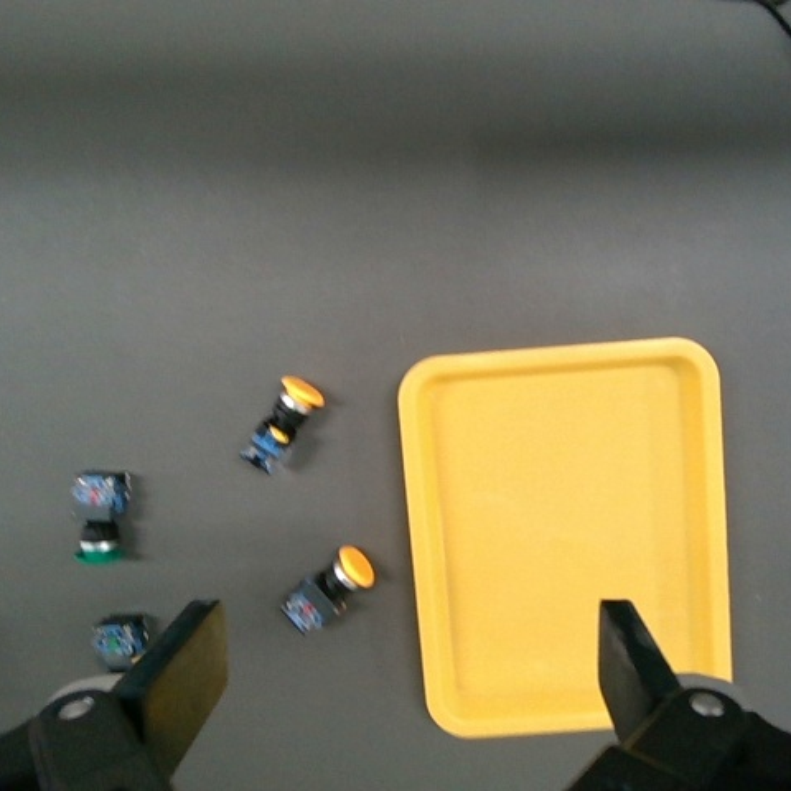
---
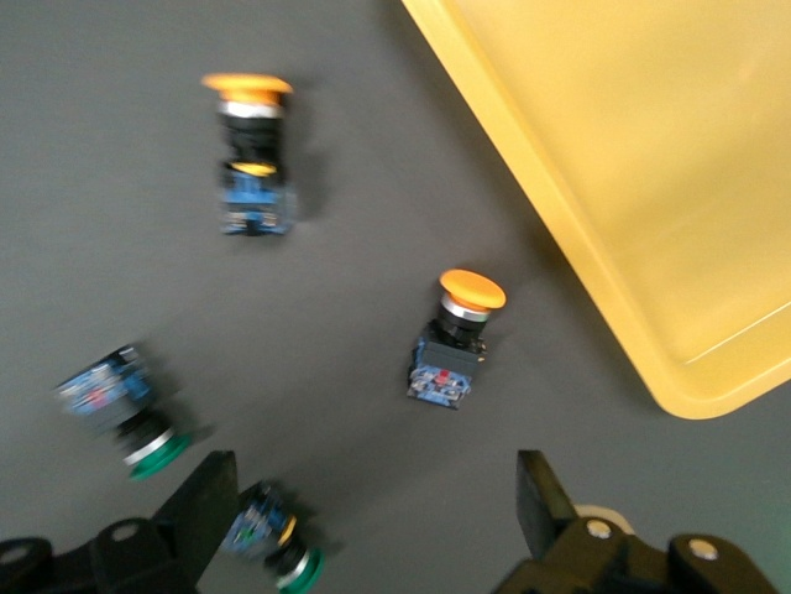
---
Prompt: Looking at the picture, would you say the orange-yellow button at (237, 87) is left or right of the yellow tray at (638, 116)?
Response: left

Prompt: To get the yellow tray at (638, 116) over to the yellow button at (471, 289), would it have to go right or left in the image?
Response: left

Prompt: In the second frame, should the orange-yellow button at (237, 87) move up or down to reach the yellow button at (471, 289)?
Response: down

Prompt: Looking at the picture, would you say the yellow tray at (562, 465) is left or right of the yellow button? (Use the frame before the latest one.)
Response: right

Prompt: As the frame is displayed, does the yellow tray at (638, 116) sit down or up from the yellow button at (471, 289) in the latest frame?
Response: up

